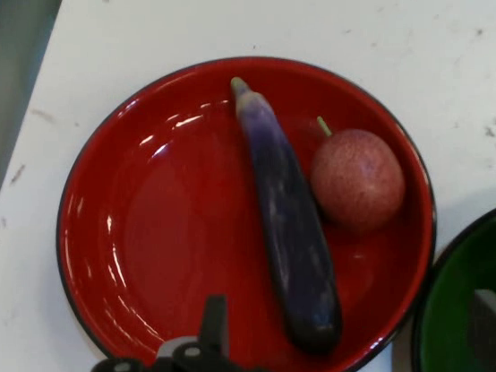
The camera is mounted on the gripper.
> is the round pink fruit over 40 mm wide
Yes.
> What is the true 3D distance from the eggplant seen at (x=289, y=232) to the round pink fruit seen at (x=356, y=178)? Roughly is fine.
Around 52 mm.
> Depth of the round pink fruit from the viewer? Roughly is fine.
Around 323 mm.
